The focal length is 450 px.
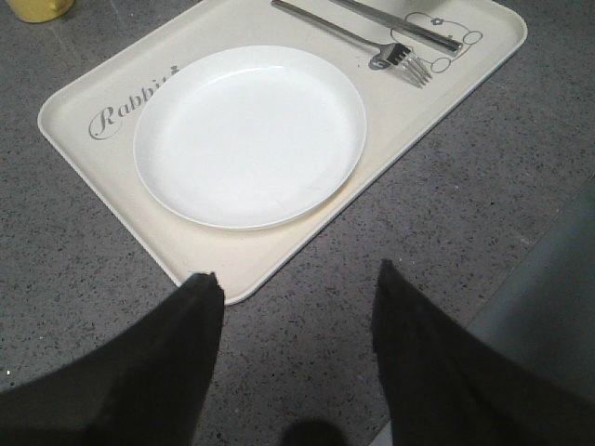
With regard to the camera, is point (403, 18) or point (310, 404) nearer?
point (310, 404)

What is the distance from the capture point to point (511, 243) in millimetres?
311

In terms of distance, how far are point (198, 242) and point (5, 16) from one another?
38.3cm

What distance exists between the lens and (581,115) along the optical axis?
362mm

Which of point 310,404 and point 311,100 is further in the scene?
point 311,100

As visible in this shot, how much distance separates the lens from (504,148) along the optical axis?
1.158ft

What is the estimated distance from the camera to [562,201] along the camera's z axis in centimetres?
32.5

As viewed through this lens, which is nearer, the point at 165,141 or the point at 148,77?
the point at 165,141

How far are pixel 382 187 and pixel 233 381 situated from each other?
0.563ft

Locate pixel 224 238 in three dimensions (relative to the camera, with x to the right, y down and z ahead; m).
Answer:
(-0.054, 0.026, 0.332)

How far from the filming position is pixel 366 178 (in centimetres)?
34.6

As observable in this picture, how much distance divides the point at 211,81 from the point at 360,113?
0.459 ft

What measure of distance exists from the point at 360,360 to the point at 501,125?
0.217m

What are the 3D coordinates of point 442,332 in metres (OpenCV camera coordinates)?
(0.027, 0.025, 0.087)

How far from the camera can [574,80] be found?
0.381m

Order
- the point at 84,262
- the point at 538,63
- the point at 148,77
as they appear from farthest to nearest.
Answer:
the point at 148,77 > the point at 538,63 > the point at 84,262

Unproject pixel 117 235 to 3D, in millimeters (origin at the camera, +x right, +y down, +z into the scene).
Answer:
(-135, 25, 343)

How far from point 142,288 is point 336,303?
13.5cm

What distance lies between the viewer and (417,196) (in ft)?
1.107

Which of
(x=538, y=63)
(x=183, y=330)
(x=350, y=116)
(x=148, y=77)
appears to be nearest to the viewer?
(x=183, y=330)

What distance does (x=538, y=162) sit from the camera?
1.126 ft

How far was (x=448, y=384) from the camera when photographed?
0.258 ft

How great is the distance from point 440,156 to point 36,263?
312 mm
